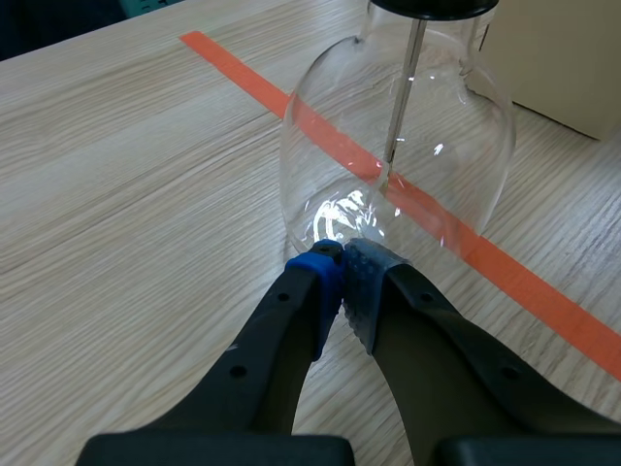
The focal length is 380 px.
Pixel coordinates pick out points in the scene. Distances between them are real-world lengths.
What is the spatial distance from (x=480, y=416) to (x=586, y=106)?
0.243 m

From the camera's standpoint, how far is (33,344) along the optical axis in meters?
0.165

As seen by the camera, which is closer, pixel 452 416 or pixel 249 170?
pixel 452 416

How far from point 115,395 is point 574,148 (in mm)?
280

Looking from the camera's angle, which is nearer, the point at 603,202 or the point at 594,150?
the point at 603,202

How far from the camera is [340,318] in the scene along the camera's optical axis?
0.170m

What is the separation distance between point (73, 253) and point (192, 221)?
61 mm

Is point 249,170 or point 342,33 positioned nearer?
point 249,170

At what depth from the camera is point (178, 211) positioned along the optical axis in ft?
0.677

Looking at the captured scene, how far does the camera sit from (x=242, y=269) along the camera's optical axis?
185 millimetres

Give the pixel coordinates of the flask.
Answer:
(399,165)

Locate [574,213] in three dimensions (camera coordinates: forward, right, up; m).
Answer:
(0.202, 0.140, 0.015)

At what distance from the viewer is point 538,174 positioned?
21.9 cm

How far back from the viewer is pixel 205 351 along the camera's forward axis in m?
0.162

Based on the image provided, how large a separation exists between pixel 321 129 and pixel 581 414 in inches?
4.37

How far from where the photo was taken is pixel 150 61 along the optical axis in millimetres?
291

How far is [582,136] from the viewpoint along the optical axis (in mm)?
238

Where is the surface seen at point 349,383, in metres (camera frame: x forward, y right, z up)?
(0.154, 0.015, -0.058)
